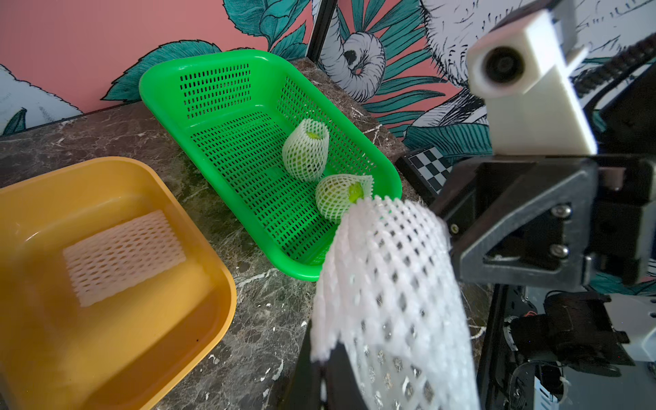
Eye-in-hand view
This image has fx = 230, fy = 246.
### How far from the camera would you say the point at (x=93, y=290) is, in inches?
Seen from the camera, the point at (x=93, y=290) lies at a depth of 9.2 inches.

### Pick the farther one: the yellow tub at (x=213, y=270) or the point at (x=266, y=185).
Between the yellow tub at (x=213, y=270) and the point at (x=266, y=185), the one lying at greater depth is the point at (x=266, y=185).

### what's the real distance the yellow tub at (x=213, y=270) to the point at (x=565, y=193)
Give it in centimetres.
The distance separating the yellow tub at (x=213, y=270) and the point at (x=565, y=193) is roughly 30.7 centimetres.

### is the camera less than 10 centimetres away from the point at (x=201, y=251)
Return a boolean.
false

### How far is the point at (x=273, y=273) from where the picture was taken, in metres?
From the lens, the point at (x=273, y=273) is about 0.336 metres away.

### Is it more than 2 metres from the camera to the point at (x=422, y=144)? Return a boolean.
false

